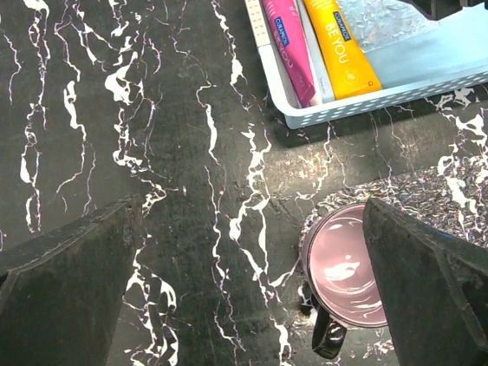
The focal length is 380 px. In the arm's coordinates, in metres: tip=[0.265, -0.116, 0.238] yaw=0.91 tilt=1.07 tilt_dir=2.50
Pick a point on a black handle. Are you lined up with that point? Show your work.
Black handle: pixel (328, 335)
Spot straight below the gripper: (259, 222)
Offset right in the picture ≈ 0.052 m
Offset up in the picture ≈ -0.085 m
Picture right, in the arm's axes = (cos(yaw), sin(yaw)) = (cos(0.91), sin(0.91)) = (0.614, 0.790)
Picture up, in the arm's axes = (-sin(yaw), cos(yaw)) = (-0.790, 0.614)
Move = offset right × picture right + offset up × picture up = 0.052 × (0.614, 0.790) + (-0.085) × (-0.790, 0.614) = (0.099, -0.011) m
Goal = tip + move = (0.265, -0.116) + (0.099, -0.011) = (0.364, -0.127) m
Length of the move = √(0.099² + (-0.011)²) = 0.100 m
Lined up (within 0.02 m)? 0.100 ≥ 0.02, so no
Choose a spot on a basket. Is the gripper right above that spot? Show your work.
Basket: pixel (484, 45)
Spot straight below the gripper: (259, 222)
Offset right in the picture ≈ 0.232 m
Offset up in the picture ≈ 0.180 m
Picture right, in the arm's axes = (cos(yaw), sin(yaw)) = (cos(0.91), sin(0.91)) = (0.614, 0.790)
Picture up, in the arm's axes = (-sin(yaw), cos(yaw)) = (-0.790, 0.614)
Move = offset right × picture right + offset up × picture up = 0.232 × (0.614, 0.790) + 0.180 × (-0.790, 0.614) = (0.000, 0.294) m
Goal = tip + move = (0.265, -0.116) + (0.000, 0.294) = (0.265, 0.178) m
Length of the move = √(0.000² + 0.294²) = 0.294 m
Lined up (within 0.02 m)? 0.294 ≥ 0.02, so no
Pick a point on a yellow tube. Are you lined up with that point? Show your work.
Yellow tube: pixel (354, 79)
Spot straight below the gripper: (259, 222)
Offset right in the picture ≈ 0.093 m
Offset up in the picture ≈ 0.139 m
Picture right, in the arm's axes = (cos(yaw), sin(yaw)) = (cos(0.91), sin(0.91)) = (0.614, 0.790)
Picture up, in the arm's axes = (-sin(yaw), cos(yaw)) = (-0.790, 0.614)
Move = offset right × picture right + offset up × picture up = 0.093 × (0.614, 0.790) + 0.139 × (-0.790, 0.614) = (-0.053, 0.159) m
Goal = tip + move = (0.265, -0.116) + (-0.053, 0.159) = (0.212, 0.043) m
Length of the move = √((-0.053)² + 0.159²) = 0.168 m
Lined up (within 0.02 m)? 0.168 ≥ 0.02, so no
